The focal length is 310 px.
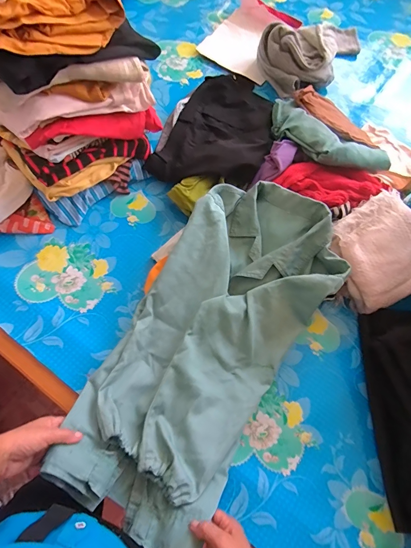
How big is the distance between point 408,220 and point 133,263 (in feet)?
1.977

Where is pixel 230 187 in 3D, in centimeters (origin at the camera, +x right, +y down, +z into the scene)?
(5.5, -19.2, 69.7)

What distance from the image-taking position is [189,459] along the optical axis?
515mm

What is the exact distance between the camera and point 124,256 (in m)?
0.732

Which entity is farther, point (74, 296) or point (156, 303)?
point (74, 296)

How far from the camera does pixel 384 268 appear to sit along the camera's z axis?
0.637 metres

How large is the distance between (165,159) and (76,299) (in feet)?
1.336

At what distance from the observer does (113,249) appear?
736 millimetres

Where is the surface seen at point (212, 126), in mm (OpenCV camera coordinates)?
(19, -389, 827)

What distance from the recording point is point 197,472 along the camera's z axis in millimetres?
506

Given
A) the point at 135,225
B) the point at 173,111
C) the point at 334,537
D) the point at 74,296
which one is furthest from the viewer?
the point at 173,111

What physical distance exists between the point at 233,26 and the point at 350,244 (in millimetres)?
858

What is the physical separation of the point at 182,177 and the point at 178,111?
0.787 ft

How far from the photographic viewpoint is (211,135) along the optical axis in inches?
32.07

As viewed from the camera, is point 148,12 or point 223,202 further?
point 148,12

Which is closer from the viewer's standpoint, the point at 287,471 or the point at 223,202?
the point at 287,471

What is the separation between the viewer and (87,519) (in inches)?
15.98

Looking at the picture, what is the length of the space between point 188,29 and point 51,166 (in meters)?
0.724

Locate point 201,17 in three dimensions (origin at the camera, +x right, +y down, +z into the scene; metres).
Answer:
(-0.014, -0.860, 1.052)

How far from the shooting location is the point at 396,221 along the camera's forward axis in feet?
2.153

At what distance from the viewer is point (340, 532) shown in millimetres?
545

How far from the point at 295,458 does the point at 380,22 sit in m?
1.329

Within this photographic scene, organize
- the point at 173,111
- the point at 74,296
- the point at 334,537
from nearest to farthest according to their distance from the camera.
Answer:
the point at 334,537 < the point at 74,296 < the point at 173,111
